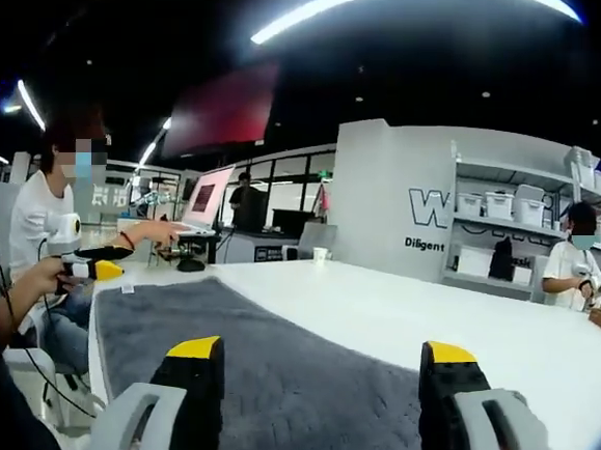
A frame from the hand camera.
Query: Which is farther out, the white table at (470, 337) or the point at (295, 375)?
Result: the white table at (470, 337)
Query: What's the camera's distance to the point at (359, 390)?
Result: 0.2 m
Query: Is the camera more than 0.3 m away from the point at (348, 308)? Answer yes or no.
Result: yes
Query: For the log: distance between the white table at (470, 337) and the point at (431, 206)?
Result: 2.3 m
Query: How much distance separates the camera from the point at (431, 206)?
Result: 2.3 m
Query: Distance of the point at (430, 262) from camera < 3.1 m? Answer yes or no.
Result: yes
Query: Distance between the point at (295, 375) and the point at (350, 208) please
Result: 2.8 m
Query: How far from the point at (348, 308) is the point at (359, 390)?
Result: 0.3 m
